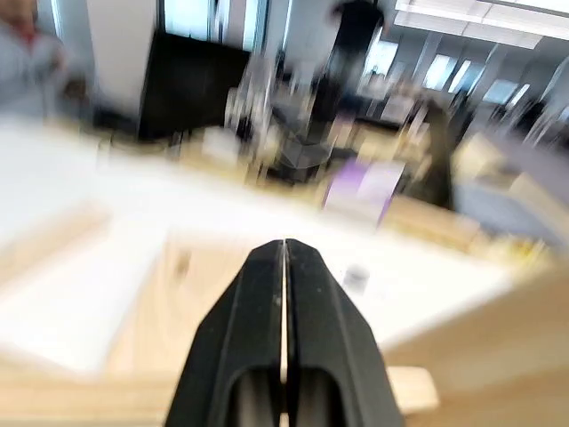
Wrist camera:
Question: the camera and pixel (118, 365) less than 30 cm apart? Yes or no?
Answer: Yes.

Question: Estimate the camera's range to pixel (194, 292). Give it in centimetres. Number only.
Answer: 23.0

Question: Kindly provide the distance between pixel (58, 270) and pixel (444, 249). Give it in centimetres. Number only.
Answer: 48.9

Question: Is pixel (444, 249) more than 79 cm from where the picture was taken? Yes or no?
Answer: No.

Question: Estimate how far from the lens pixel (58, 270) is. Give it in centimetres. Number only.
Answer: 25.1

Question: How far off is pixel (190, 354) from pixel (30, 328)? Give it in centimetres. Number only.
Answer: 23.4

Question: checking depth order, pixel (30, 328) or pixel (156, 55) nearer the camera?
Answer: pixel (30, 328)

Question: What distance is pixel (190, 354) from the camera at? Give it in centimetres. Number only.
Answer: 5.8

